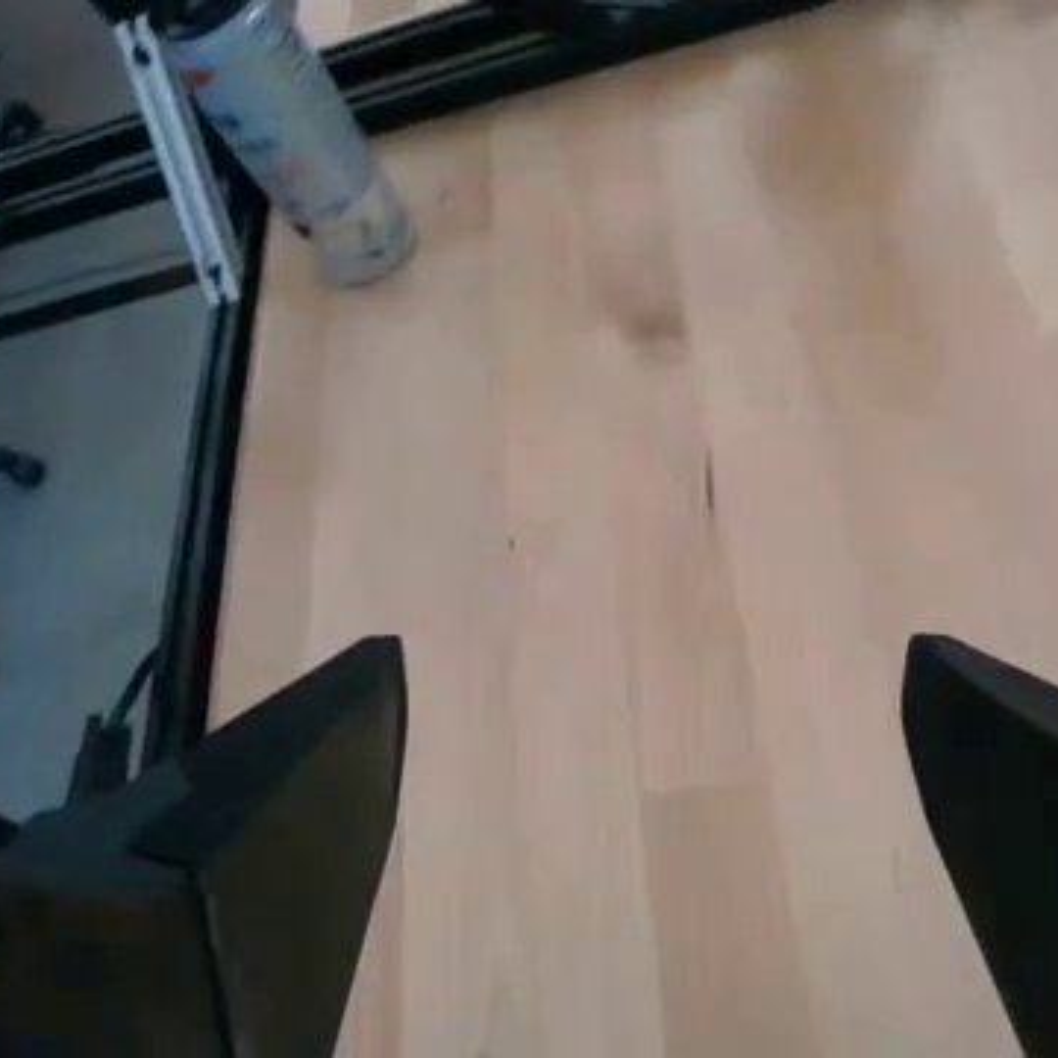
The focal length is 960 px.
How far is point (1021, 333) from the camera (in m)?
0.394
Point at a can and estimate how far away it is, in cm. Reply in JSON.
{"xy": [242, 60], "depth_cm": 39.8}
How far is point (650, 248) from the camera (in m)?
0.474
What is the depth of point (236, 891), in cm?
6.4
